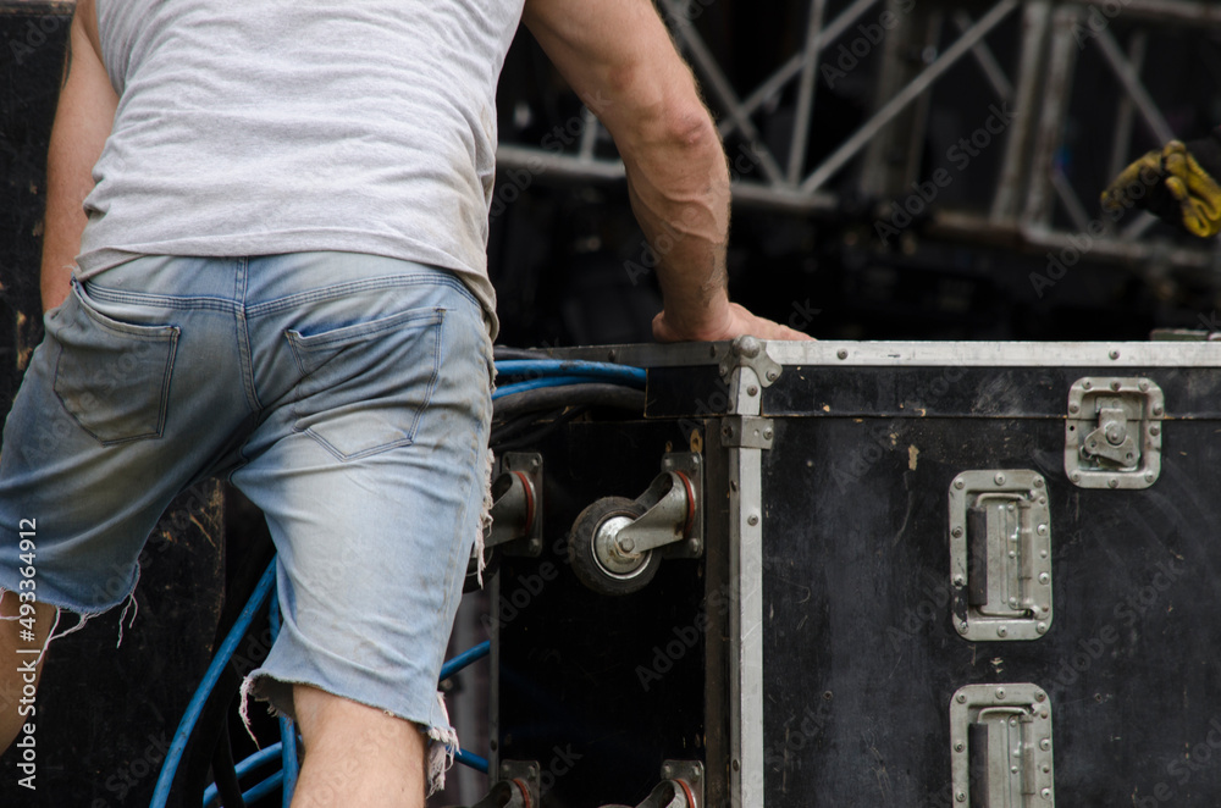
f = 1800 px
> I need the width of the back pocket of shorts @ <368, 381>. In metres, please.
Approx. 0.13 m
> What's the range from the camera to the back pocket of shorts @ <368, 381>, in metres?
Approx. 1.72 m
